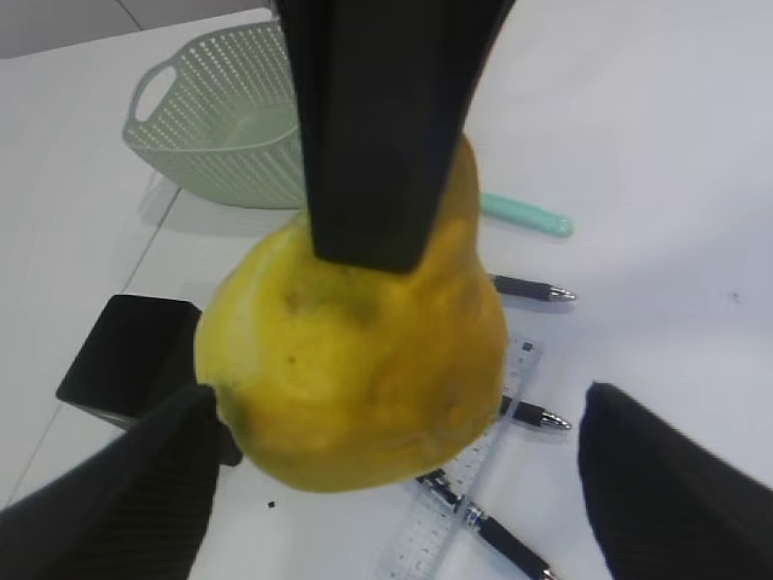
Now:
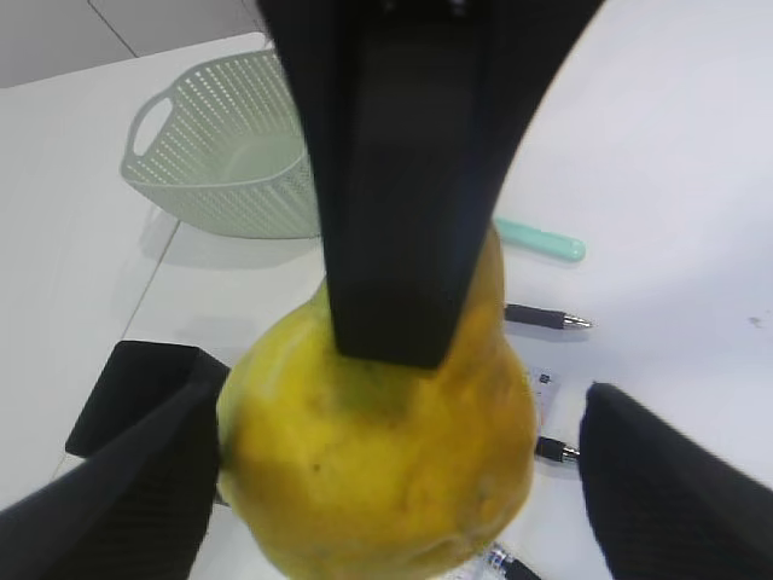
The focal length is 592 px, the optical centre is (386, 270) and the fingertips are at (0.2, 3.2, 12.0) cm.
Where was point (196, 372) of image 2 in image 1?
[187, 327]
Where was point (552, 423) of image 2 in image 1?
[533, 389]
